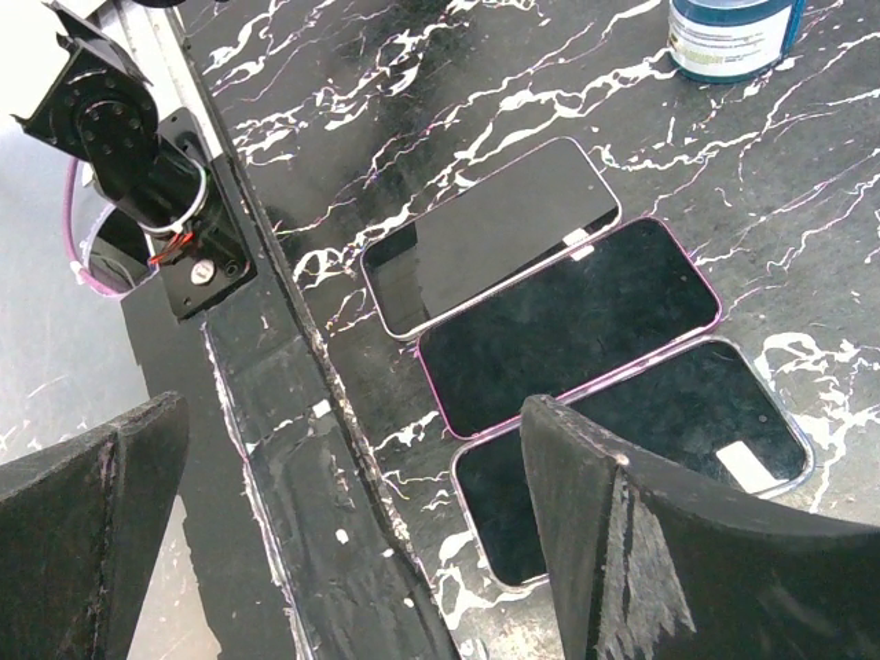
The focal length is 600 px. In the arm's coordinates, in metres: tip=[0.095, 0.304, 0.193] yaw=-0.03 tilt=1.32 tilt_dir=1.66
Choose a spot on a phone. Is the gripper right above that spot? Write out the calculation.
Phone: at (521, 219)
Spot straight below the gripper: (505, 502)
Offset right in the picture ≈ 0.026 m
Offset up in the picture ≈ 0.155 m
Picture right, in the arm's axes = (cos(yaw), sin(yaw)) = (cos(-0.03), sin(-0.03)) = (1.000, -0.030)
Picture up, in the arm's axes = (-sin(yaw), cos(yaw)) = (0.030, 1.000)
Move = offset right * picture right + offset up * picture up = 0.026 * (1.000, -0.030) + 0.155 * (0.030, 1.000) = (0.031, 0.154) m
Goal = tip + move = (0.095, 0.304) + (0.031, 0.154) = (0.126, 0.458) m
Length of the move = sqrt(0.031^2 + 0.154^2) = 0.157 m
Lined up (within 0.02 m)? 0.157 >= 0.02, so no
